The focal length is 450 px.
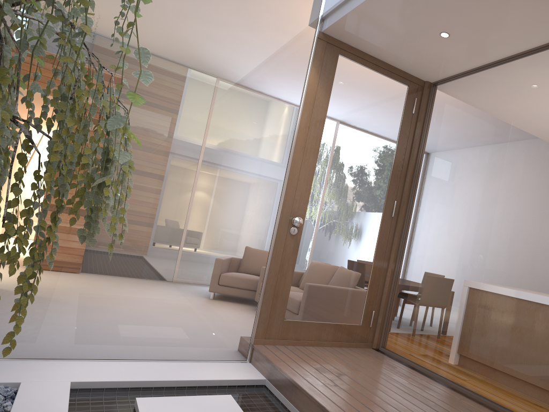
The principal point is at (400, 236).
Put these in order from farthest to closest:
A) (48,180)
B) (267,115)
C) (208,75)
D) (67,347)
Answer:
(267,115) → (208,75) → (67,347) → (48,180)

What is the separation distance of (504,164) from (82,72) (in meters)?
2.57

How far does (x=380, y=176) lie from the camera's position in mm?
3953

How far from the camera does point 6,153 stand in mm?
1213

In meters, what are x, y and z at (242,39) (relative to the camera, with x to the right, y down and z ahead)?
(-1.16, -1.40, 3.21)

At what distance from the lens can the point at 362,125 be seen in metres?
3.81

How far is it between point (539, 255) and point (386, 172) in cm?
168

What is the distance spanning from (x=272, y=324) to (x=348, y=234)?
3.08ft

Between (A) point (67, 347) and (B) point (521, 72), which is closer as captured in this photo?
(A) point (67, 347)

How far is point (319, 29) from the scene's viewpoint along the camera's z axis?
3.52m

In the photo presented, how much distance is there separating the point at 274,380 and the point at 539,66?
2766 millimetres

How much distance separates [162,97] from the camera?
295 centimetres

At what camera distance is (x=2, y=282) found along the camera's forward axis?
2566 mm

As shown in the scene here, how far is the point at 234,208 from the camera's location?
3.26m

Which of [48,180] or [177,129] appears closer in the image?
[48,180]

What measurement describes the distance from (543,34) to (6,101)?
2.92m

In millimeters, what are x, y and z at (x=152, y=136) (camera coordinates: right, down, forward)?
(-1632, -650, 2934)

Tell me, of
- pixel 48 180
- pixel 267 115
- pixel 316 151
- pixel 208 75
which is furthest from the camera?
pixel 316 151

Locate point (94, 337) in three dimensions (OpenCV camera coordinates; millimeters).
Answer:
(-1921, 636, 2836)

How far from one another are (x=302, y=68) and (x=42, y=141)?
67.9 inches

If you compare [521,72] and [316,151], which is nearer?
[521,72]

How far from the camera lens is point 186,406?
7.89 ft

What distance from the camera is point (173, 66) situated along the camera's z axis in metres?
2.97
